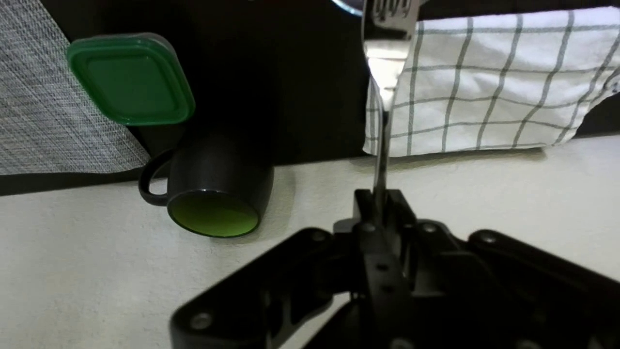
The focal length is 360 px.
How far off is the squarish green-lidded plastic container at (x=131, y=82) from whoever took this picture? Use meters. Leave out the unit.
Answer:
0.307
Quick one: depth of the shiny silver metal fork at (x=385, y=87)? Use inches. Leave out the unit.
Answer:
6.4
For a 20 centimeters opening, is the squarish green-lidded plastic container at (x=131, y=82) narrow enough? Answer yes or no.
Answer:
yes
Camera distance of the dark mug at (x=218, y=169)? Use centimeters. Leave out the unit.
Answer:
32.0
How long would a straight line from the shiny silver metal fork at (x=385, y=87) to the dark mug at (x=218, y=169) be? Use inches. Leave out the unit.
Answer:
7.9
